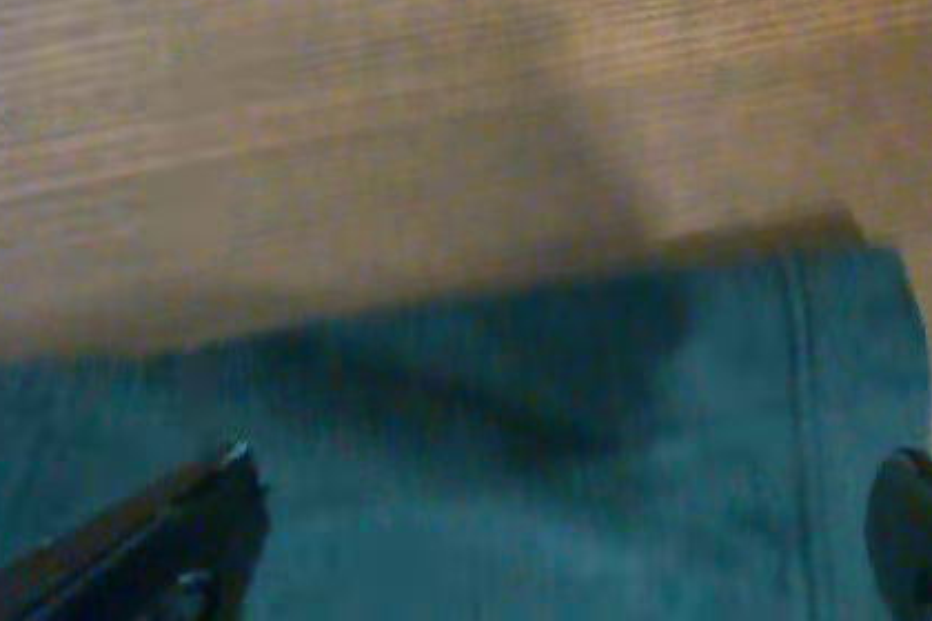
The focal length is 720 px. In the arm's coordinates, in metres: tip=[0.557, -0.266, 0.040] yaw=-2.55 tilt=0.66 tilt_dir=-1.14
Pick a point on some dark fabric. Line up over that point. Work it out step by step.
Dark fabric: pixel (580, 451)
Where the gripper would land: (538, 452)
Error right in the picture ≈ 0.009 m
Error up in the picture ≈ 0.000 m
Picture right, in the arm's axes = (cos(yaw), sin(yaw)) = (cos(-2.55), sin(-2.55)) = (-0.830, -0.558)
Picture up, in the arm's axes = (-sin(yaw), cos(yaw)) = (0.558, -0.830)
Move = error right * picture right + error up * picture up = 0.009 * (-0.830, -0.558) + 0.000 * (0.558, -0.830) = (-0.007, -0.005) m
New position = tip + move = (0.557, -0.266) + (-0.007, -0.005) = (0.550, -0.271) m
Length of the move = sqrt((-0.007)^2 + (-0.005)^2) = 0.009 m
Lined up before moving (within 0.02 m)? 0.009 < 0.02, so yes
